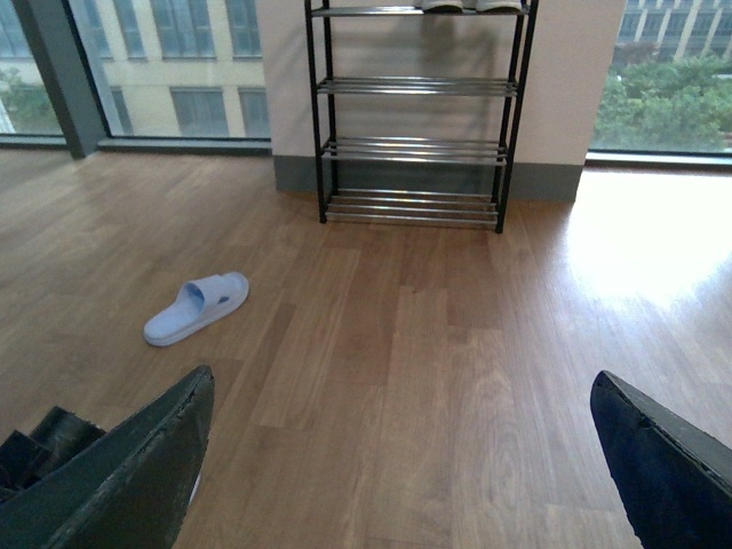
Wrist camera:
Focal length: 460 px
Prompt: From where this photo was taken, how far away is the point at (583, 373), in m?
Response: 0.79

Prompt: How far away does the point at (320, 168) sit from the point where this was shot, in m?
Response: 1.27

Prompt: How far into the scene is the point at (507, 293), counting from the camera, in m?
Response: 0.99

